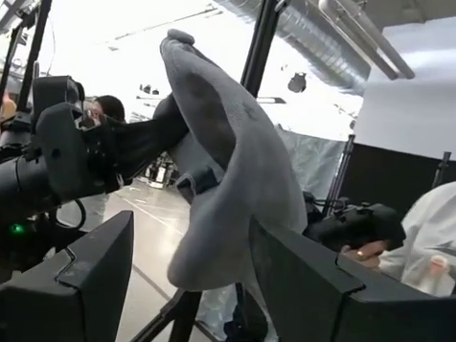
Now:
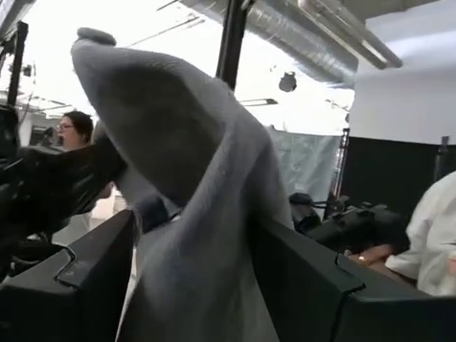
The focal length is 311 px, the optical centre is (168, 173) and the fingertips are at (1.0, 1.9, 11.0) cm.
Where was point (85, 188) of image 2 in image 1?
[144, 156]
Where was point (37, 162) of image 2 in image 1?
[113, 128]
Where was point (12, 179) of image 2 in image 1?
[94, 138]
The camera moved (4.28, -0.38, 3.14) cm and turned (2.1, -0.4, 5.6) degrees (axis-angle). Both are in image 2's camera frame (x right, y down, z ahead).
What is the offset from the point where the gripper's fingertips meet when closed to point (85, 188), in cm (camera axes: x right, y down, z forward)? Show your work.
Match in image 1: (144, 156)
Lens distortion: small
With the camera's turn undone = (144, 156) rotated by (-2.1, 0.4, -5.6) degrees = (145, 170)
Shift in x = 145 - 85 = 60 px
Pixels from centre = 145 - 168 = -23 px
Depth = (focal length * move right - pixels from centre * move ahead) / shift = (311 * 4.28 - (-23) * 3.14) / 60 = (1331.08 - (-72.22)) / 60 = 1403.3 / 60 = 23.4 cm
Right of the camera = (x - centre x) * depth / focal length = (85 - 168) * 23.4 / 311 = -6.2 cm
Down from the camera = (y - centre y) * depth / focal length = (188 - 173) * 23.4 / 311 = 1.1 cm
From the fingertips = (right, down, depth) - fingertips = (-6.2, 1.1, 23.4) - (1.0, 1.9, 11.0) = (-7.2, -0.8, 12.4) cm
Is that point where the fingertips would close? no
